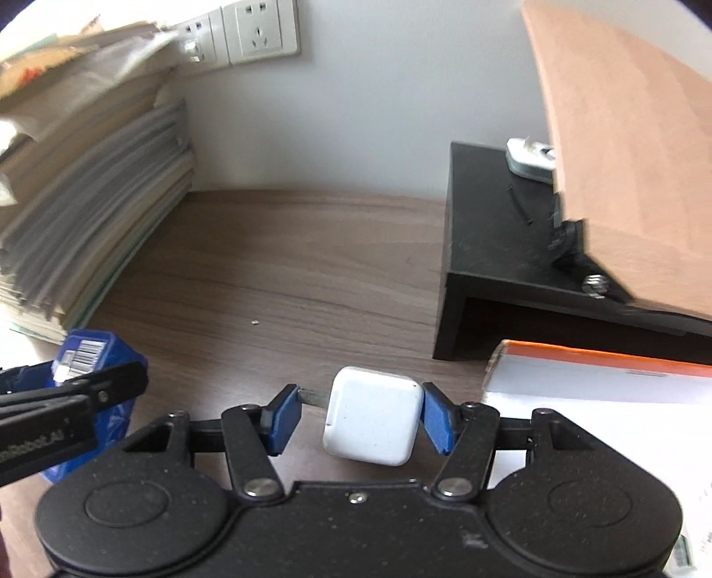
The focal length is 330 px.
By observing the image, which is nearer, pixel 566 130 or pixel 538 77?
pixel 566 130

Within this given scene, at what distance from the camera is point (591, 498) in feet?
0.14

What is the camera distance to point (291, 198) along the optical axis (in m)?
0.36

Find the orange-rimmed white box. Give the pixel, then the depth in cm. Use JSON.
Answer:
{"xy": [600, 378], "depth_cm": 15.7}

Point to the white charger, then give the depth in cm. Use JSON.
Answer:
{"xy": [371, 418], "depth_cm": 12.3}

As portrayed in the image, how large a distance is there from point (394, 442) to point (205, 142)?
418 mm

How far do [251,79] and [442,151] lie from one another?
0.23m

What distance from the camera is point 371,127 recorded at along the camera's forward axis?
309mm

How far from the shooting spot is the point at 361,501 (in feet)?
0.18

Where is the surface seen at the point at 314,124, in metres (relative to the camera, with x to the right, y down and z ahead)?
(-0.048, -0.204, 0.319)

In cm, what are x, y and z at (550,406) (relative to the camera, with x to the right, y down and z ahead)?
(12.0, 5.9, 17.6)

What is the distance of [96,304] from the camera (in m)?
0.26

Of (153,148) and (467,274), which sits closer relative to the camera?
(467,274)

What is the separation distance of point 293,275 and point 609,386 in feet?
0.82

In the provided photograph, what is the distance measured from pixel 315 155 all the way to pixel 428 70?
160 mm

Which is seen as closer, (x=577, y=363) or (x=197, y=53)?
(x=577, y=363)

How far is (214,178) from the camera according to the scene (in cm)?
39.8

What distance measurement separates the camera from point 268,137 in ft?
1.12

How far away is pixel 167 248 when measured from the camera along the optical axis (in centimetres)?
31.6
